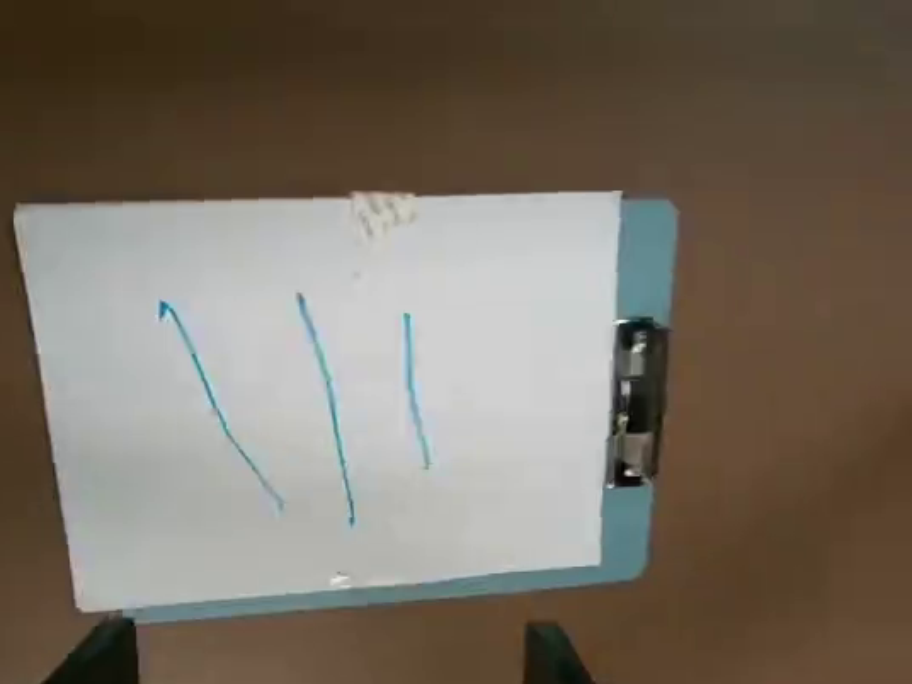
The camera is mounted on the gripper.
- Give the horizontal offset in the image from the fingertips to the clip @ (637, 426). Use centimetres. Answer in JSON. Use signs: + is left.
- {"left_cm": -15.7}
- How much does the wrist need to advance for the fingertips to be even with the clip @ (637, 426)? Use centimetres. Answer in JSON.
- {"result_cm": 22.8}
